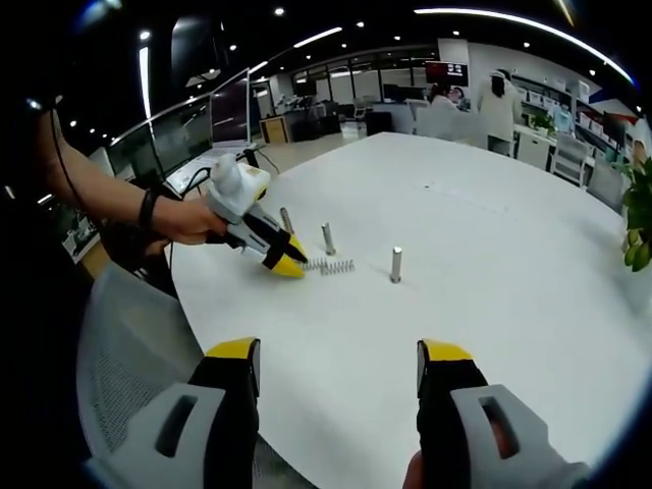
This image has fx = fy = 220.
true distance pixel [195, 171] to pixel [501, 351] (centimetres):
78.3
closest between pixel [474, 183] and pixel [340, 394]:
pixel [340, 394]
pixel [501, 351] depth (from camera) (centimetres):
18.0
pixel [427, 320] distance from lens (centimetres):
24.1
camera-nearest of pixel [381, 168] and pixel [279, 416]:
pixel [279, 416]
pixel [279, 416]–pixel [474, 183] distance (centimetres):
66.5
